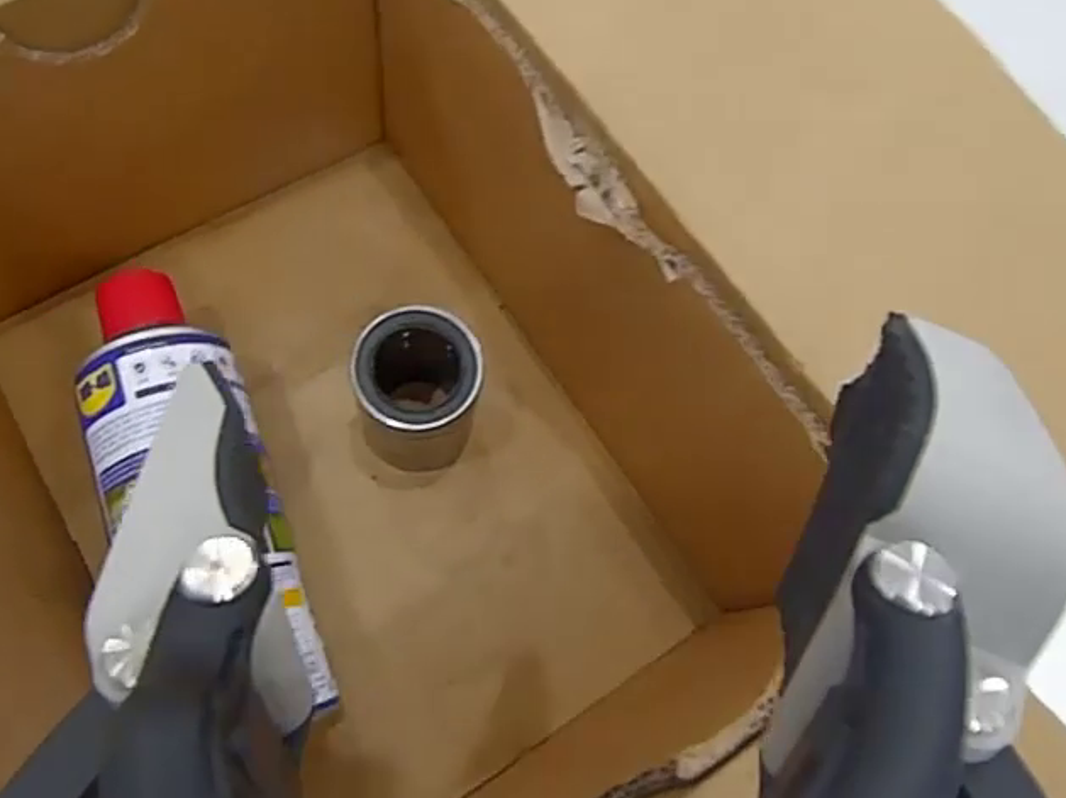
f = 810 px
Tapping the red cap at (138, 295) on its left side as the camera sees it: will that move the red cap at (138, 295) away from the small metal cylinder at (416, 363)?
[a] yes [b] no
b
To slide the red cap at (138, 295) away from the small metal cylinder at (416, 363), which way do I push it, right or left, from the camera's view?
[a] left [b] right
a
